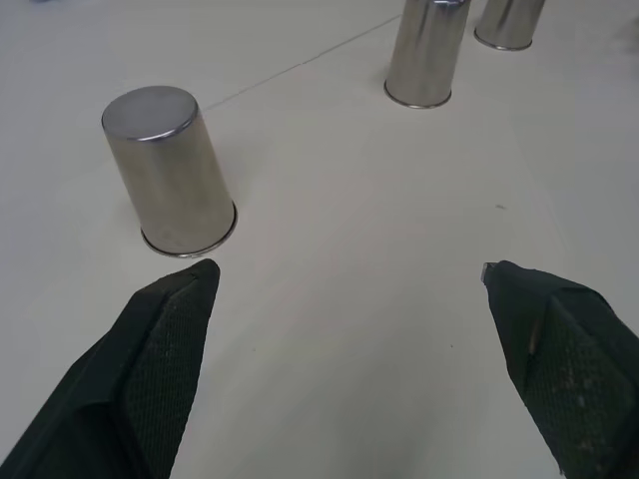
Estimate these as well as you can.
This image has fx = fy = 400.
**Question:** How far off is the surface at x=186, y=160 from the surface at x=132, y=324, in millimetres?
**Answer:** Approximately 142mm.

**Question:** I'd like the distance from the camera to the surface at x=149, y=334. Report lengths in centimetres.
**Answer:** 6.5cm.

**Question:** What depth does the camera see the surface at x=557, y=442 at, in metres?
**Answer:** 0.070m or so.

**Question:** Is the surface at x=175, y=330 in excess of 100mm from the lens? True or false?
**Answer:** False

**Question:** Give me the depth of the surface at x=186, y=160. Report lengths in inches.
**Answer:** The camera is 7.6in from the surface at x=186, y=160.

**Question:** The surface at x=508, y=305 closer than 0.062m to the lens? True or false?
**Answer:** False

